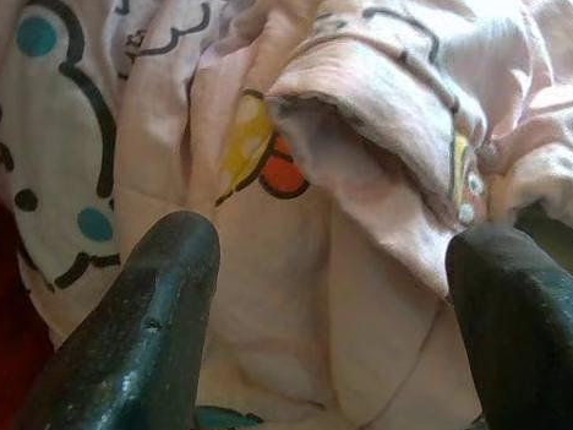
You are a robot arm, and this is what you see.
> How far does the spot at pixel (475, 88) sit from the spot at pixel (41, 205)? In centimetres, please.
29.9
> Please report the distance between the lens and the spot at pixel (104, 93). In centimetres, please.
32.1
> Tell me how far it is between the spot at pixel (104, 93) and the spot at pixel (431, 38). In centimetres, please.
20.8
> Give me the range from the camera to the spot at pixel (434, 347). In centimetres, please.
24.0
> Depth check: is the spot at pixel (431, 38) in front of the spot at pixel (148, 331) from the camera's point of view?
No
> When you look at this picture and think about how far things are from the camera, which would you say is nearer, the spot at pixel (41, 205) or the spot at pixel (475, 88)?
spot at pixel (475, 88)
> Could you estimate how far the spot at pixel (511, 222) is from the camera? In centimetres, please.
24.3
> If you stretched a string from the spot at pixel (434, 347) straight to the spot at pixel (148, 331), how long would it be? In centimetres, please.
20.4
